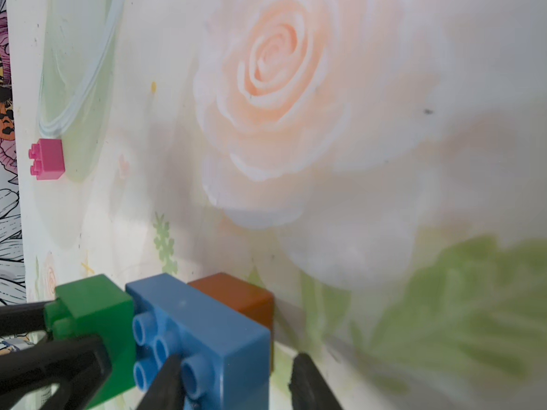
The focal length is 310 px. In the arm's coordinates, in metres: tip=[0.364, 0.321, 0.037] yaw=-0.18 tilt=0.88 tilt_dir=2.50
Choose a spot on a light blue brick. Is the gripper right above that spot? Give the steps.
Light blue brick: pixel (181, 322)
Spot straight below the gripper: (239, 365)
Error right in the picture ≈ -0.017 m
Error up in the picture ≈ 0.009 m
Picture right, in the arm's axes = (cos(yaw), sin(yaw)) = (cos(-0.18), sin(-0.18)) = (0.984, -0.179)
Picture up, in the arm's axes = (-sin(yaw), cos(yaw)) = (0.179, 0.984)
Move = error right × picture right + error up × picture up = -0.017 × (0.984, -0.179) + 0.009 × (0.179, 0.984) = (-0.015, 0.012) m
Target = tip + move = (0.364, 0.321) + (-0.015, 0.012) = (0.349, 0.333) m
Length of the move = √((-0.015)² + 0.012²) = 0.019 m
Lined up (within 0.02 m)? 0.019 < 0.02, so yes
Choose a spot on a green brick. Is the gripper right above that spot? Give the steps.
Green brick: pixel (91, 308)
Spot straight below the gripper: (239, 365)
Error right in the picture ≈ -0.048 m
Error up in the picture ≈ 0.008 m
Picture right, in the arm's axes = (cos(yaw), sin(yaw)) = (cos(-0.18), sin(-0.18)) = (0.984, -0.179)
Picture up, in the arm's axes = (-sin(yaw), cos(yaw)) = (0.179, 0.984)
Move = error right × picture right + error up × picture up = -0.048 × (0.984, -0.179) + 0.008 × (0.179, 0.984) = (-0.046, 0.016) m
Target = tip + move = (0.364, 0.321) + (-0.046, 0.016) = (0.318, 0.337) m
Length of the move = √((-0.046)² + 0.016²) = 0.049 m
Lined up (within 0.02 m)? 0.049 ≥ 0.02, so no
